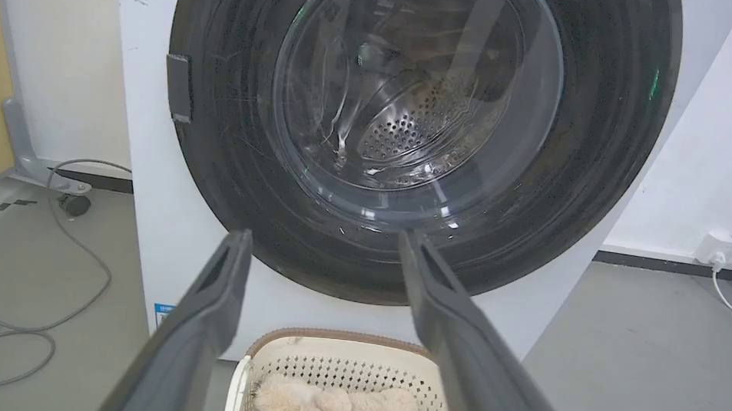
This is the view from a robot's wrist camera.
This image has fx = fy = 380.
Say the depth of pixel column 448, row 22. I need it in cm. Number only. 42.3
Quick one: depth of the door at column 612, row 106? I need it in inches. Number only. 16.2
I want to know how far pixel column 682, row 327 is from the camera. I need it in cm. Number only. 103.0
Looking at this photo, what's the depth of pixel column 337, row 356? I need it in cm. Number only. 55.9
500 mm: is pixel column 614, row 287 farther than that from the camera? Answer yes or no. Yes
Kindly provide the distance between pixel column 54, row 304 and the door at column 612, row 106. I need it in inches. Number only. 36.7
